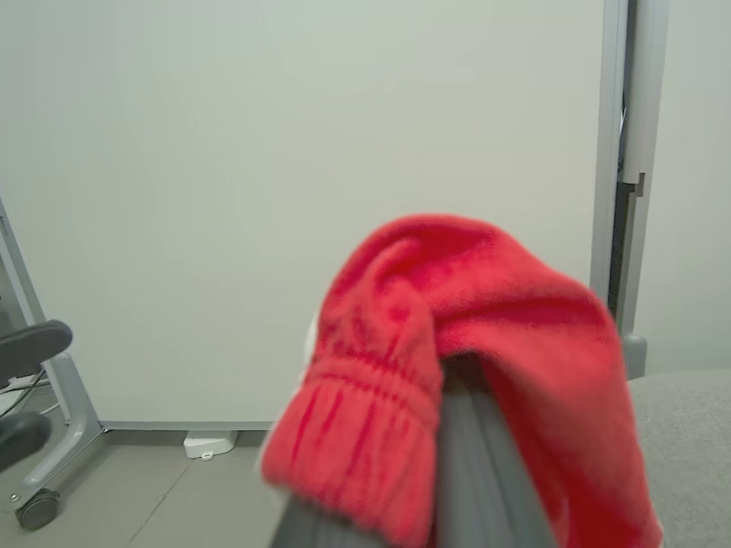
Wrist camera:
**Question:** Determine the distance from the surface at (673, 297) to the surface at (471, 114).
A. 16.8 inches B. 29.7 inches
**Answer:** A.

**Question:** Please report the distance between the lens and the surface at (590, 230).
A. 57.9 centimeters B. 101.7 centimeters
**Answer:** A.

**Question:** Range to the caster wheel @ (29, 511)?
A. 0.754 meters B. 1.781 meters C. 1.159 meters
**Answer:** A.

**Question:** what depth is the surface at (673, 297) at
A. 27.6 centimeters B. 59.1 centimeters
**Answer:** B.

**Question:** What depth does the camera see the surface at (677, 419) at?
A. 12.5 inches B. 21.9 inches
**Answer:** A.

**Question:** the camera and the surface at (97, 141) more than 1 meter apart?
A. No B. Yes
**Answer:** A.

